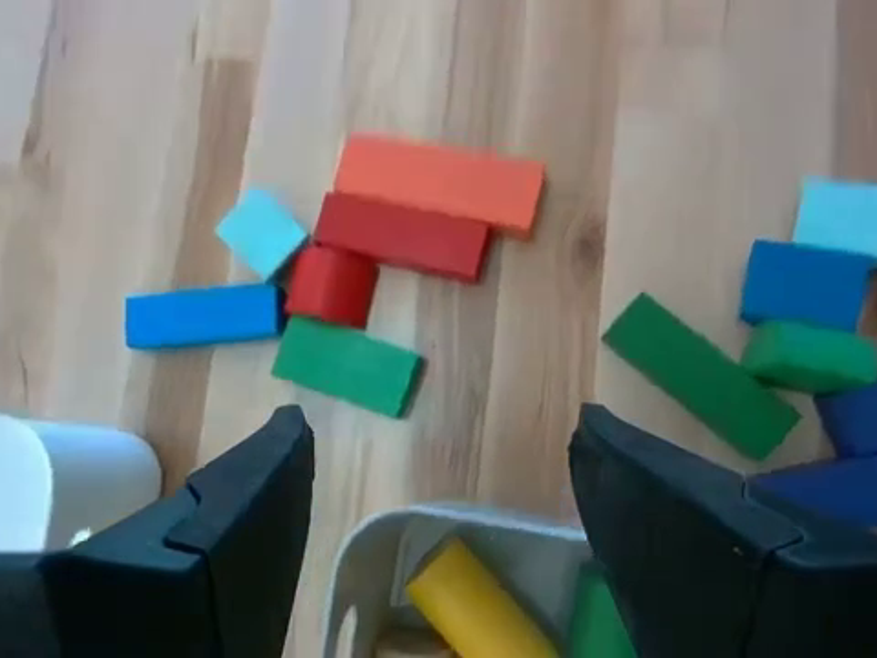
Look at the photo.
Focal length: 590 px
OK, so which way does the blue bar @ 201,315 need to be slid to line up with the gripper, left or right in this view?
Right
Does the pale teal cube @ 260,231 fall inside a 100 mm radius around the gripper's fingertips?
No
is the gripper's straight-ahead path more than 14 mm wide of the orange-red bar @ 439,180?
Yes
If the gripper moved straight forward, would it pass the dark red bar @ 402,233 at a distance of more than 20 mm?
No
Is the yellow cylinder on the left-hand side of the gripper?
No
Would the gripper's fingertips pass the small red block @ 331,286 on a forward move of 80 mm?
No
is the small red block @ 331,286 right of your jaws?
No
